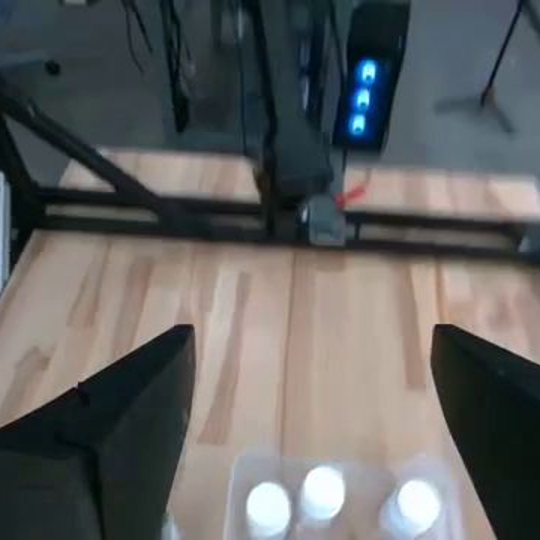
How big is the sideways gap from the hand to the bottle at 267,503, and which way in meters? Left: 0.022 metres
how much further does the gripper need to advance to be level with the bottle at 267,503
Measure in meters. Around 0.223 metres
Homework: in the wrist camera image, how far above or below the gripper axis is the bottle at 267,503 in meters? Down: 0.278 metres
